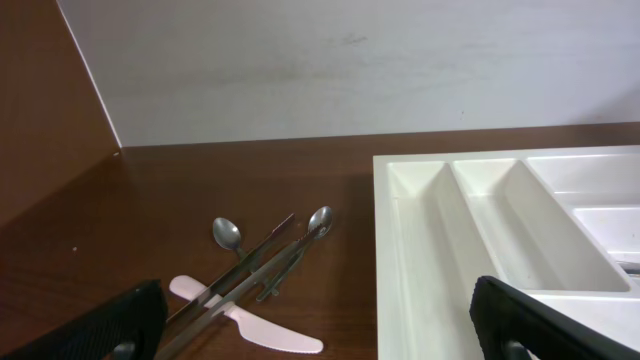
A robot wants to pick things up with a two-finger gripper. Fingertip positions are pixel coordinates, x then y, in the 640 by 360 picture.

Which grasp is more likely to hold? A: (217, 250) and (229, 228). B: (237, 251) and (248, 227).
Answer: A

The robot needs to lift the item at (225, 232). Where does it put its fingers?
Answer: [[209, 239], [247, 240]]

